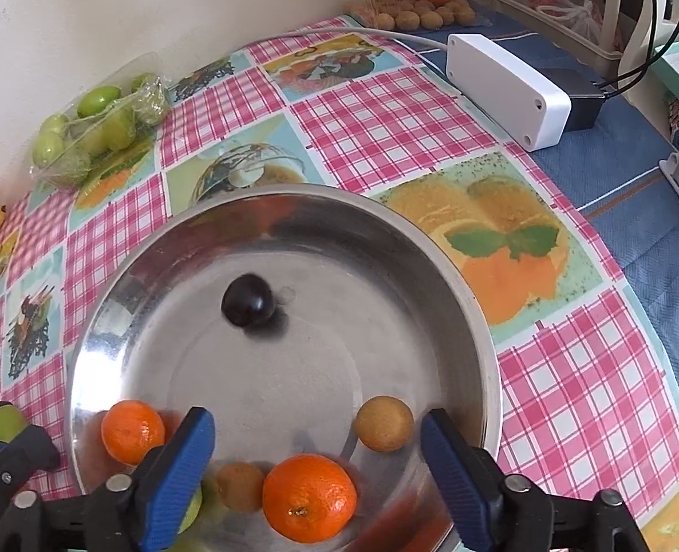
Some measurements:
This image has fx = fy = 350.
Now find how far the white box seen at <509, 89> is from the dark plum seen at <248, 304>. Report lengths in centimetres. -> 22.6 cm
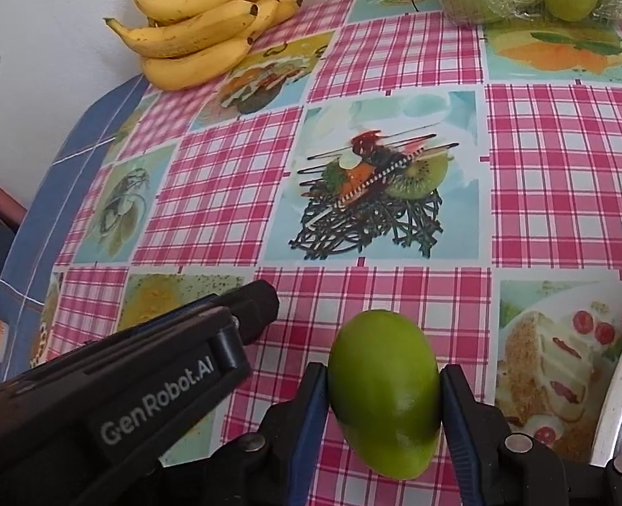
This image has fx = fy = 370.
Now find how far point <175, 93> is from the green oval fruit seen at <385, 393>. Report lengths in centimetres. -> 41.1 cm
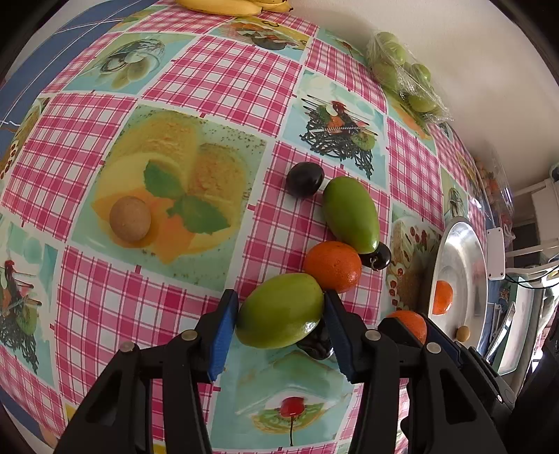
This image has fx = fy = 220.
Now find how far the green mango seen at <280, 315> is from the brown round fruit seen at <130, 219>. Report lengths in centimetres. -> 9.3 cm
